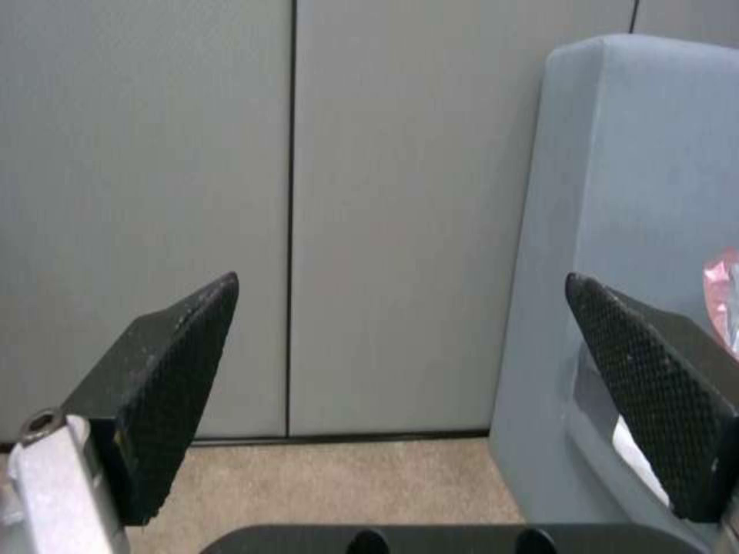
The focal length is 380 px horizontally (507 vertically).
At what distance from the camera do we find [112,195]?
0.511 m

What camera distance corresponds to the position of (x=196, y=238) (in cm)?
53.8

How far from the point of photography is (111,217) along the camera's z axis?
1.698 ft

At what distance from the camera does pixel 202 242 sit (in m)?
0.540

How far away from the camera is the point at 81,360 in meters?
0.567

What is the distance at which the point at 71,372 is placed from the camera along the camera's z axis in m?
0.576

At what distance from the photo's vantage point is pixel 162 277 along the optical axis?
54.7 cm
